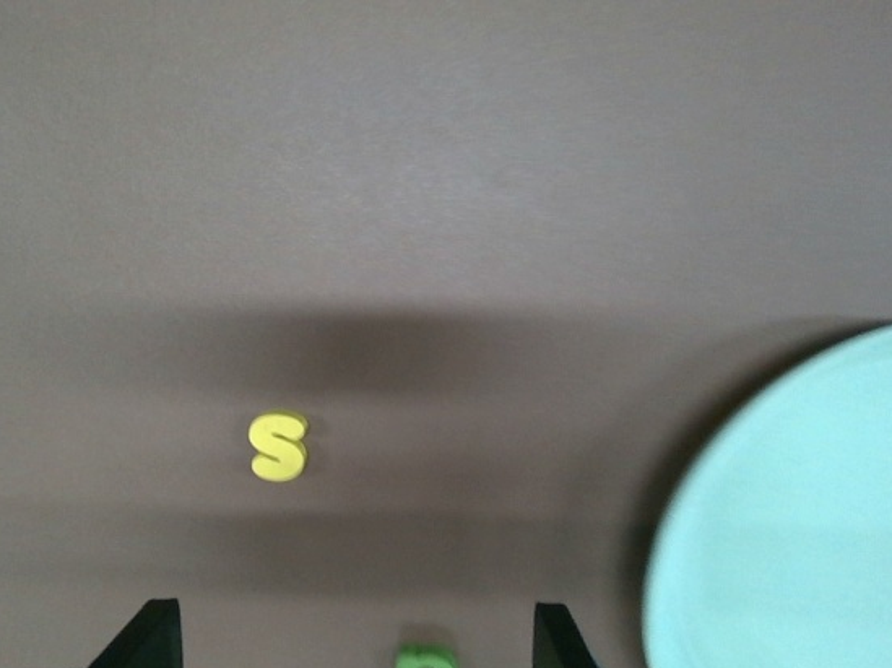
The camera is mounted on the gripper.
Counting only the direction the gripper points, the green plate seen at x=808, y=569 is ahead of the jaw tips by 0.071 m.
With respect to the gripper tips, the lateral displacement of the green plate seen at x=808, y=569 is 0.165 m to the right.
